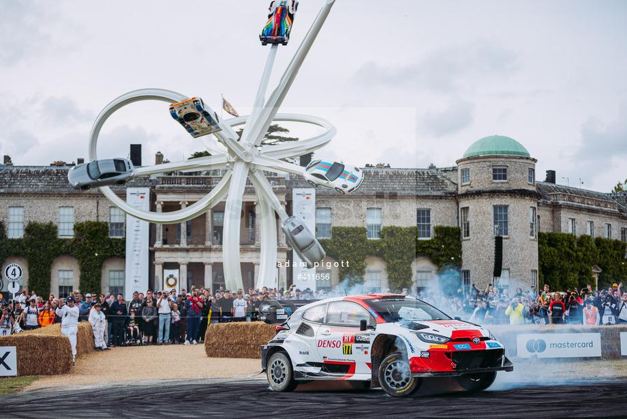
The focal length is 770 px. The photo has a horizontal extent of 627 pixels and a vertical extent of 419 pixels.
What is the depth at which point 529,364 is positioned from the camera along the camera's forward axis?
18.0 meters

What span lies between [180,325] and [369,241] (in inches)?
968

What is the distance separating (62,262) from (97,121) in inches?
900

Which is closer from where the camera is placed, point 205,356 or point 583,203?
point 205,356

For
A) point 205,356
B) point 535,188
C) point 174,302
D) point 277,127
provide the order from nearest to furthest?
point 205,356
point 174,302
point 535,188
point 277,127

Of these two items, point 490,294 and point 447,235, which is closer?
point 490,294

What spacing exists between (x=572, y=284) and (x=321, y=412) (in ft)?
150

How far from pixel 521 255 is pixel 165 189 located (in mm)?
23338

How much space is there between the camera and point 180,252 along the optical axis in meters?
50.3

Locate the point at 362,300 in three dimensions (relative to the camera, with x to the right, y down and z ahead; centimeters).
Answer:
(83, 154, 1298)

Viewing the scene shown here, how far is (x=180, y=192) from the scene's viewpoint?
166 feet

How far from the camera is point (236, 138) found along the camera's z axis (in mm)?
30547

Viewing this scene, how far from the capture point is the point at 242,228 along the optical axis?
175 feet

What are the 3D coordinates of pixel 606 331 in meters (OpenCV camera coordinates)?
(7.45, 3.12, 19.48)

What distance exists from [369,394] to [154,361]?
391 inches

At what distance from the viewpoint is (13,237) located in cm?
5044

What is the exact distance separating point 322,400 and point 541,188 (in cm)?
4778

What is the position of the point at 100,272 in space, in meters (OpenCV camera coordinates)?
(-13.91, 4.12, 49.97)

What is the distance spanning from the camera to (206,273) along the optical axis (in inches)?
1982

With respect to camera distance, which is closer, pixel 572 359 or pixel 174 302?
pixel 572 359

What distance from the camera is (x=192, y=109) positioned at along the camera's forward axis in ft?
85.6

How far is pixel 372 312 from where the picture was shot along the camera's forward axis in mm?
12570

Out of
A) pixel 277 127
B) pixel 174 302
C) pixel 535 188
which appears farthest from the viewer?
pixel 277 127
